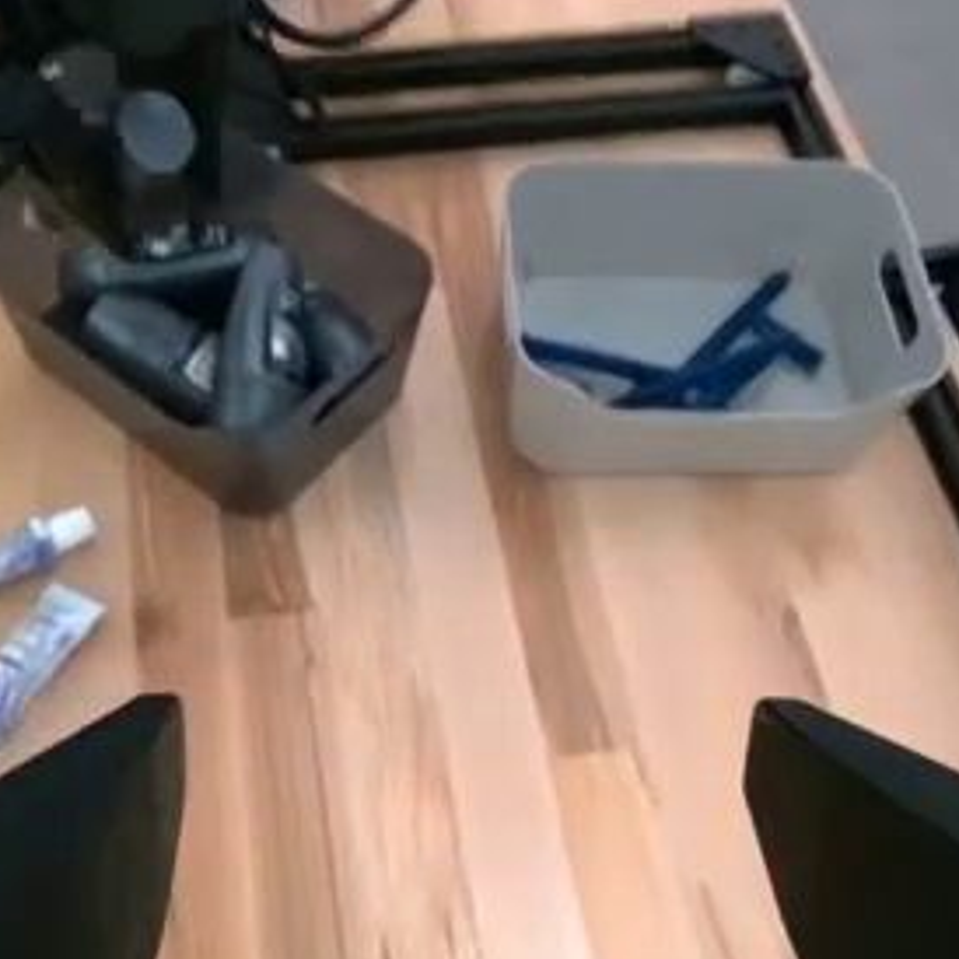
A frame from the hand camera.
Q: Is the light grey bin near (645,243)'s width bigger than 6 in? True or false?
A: true
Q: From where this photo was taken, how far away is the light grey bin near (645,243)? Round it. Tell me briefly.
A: Close to 24 in.
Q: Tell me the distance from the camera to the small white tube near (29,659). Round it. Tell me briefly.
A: Somewhere near 20 in.
